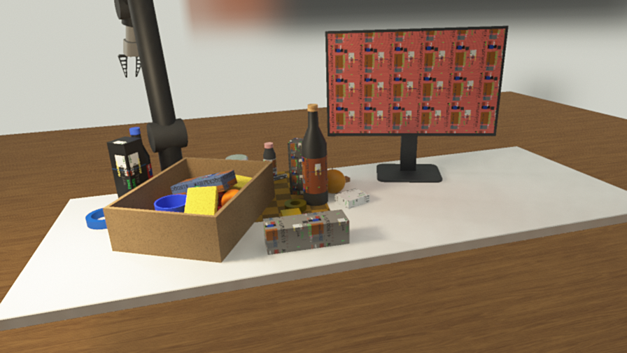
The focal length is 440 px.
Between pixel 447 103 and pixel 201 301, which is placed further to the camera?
pixel 201 301

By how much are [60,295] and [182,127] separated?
2.136ft

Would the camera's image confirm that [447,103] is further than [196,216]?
Yes

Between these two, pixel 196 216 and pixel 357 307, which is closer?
pixel 196 216

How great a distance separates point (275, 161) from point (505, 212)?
75.0 centimetres

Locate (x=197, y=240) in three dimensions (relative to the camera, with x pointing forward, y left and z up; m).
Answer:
(1.038, 0.273, -0.151)

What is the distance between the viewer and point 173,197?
1197mm

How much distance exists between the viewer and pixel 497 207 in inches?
50.39

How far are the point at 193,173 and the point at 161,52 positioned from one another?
0.394 m

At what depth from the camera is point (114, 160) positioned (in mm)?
1300

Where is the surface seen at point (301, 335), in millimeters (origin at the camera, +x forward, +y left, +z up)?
(1811, 47, -655)

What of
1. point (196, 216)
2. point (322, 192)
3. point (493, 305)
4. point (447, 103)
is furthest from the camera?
point (493, 305)

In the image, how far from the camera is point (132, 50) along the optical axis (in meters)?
1.694

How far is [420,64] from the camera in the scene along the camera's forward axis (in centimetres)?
142.2

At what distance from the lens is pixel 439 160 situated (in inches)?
66.73

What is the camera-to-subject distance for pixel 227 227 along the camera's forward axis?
1.070m

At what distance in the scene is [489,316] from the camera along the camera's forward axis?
1882 mm

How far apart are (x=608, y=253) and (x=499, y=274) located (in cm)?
65.7

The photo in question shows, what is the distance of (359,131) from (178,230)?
0.736m

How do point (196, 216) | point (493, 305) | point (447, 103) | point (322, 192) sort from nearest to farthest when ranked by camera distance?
1. point (196, 216)
2. point (322, 192)
3. point (447, 103)
4. point (493, 305)

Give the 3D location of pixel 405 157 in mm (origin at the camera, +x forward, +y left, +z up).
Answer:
(1549, -324, 65)

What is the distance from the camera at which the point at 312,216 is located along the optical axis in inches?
44.03

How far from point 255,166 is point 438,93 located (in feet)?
2.114
